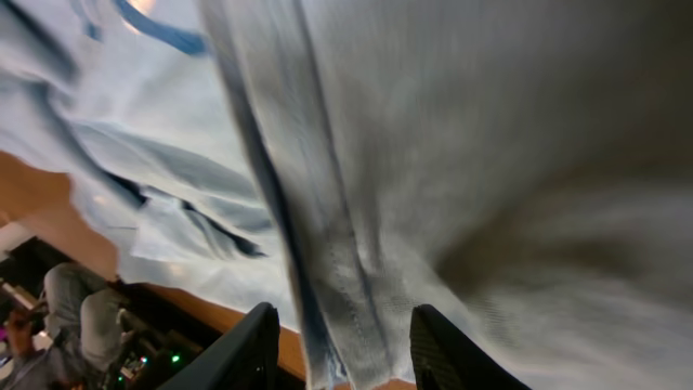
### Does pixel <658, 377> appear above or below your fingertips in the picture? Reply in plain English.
Pixel <658, 377> appears below the fingertips in the picture.

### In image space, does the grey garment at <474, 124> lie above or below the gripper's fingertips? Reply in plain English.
The grey garment at <474, 124> appears above the gripper's fingertips in the camera image.

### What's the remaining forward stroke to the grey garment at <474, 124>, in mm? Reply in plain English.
Looking down the gripper's axis, the fingertips are behind the grey garment at <474, 124> by 7 mm.

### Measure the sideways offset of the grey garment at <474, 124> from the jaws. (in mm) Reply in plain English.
To be in line with the grey garment at <474, 124>, the fingertips should slide 30 mm right.

